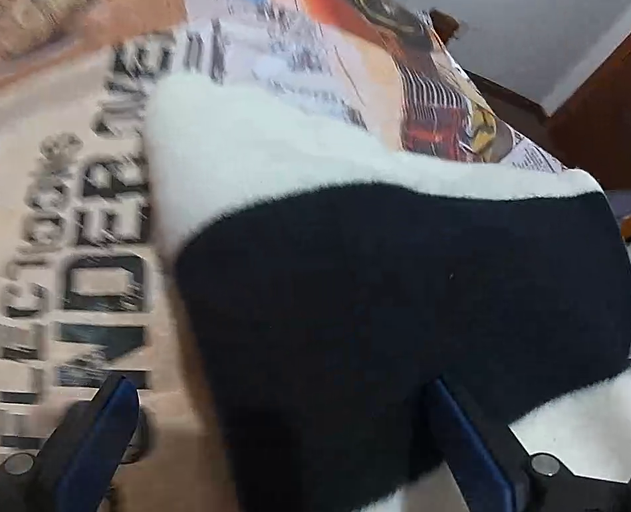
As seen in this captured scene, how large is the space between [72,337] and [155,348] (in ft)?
0.122

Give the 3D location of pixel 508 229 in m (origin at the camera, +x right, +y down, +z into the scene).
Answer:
(0.082, -0.012, 0.159)

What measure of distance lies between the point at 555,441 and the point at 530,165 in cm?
24.2

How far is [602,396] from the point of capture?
0.134 metres

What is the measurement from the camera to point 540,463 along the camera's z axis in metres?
0.071

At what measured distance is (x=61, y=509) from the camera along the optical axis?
0.182 ft

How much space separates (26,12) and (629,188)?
7.149ft

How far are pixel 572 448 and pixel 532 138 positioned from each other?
6.861 feet

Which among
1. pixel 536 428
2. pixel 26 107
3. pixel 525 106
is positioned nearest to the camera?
pixel 536 428

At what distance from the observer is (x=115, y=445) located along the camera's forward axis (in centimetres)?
8.7

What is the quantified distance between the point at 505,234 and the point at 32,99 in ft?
0.891

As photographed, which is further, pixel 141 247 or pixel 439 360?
pixel 141 247

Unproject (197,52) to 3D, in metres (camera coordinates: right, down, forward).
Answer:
(-0.081, -0.147, 0.258)

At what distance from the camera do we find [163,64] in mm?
245

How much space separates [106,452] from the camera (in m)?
0.081

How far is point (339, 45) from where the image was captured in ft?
1.010

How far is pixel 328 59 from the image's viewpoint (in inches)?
11.66

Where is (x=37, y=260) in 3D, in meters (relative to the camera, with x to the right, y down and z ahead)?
(-0.130, 0.001, 0.161)

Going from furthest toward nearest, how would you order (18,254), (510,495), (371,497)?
(18,254) > (371,497) > (510,495)

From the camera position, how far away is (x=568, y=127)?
184.5cm

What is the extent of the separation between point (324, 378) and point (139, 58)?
0.240 metres

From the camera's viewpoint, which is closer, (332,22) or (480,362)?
(480,362)
